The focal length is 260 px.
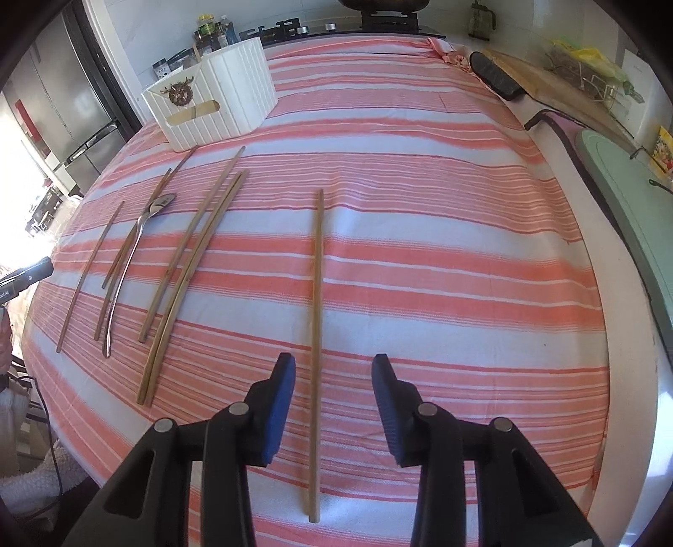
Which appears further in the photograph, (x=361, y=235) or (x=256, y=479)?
(x=361, y=235)

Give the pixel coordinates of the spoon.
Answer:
[134, 248]

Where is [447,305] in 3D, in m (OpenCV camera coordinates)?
(0.071, 0.009, 0.148)

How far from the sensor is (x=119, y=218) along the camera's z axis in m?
0.259

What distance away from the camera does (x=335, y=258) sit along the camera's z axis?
6.87 inches

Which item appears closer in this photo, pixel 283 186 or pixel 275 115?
pixel 283 186

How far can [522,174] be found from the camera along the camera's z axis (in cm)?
17.8

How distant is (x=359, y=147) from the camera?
0.229m

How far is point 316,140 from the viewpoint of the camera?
9.63 inches

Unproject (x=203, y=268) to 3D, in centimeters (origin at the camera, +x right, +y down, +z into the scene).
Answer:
(-10.3, -1.8, 18.9)

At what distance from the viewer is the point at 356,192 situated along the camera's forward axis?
0.200 meters

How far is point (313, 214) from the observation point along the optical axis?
0.195 meters

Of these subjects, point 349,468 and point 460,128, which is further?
point 460,128

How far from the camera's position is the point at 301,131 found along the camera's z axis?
25.9cm

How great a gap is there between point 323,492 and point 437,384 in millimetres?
87

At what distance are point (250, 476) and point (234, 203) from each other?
21.8 centimetres

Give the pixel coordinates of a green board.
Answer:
[631,194]

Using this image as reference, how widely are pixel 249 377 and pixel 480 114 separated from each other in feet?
1.224

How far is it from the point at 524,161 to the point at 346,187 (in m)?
0.194
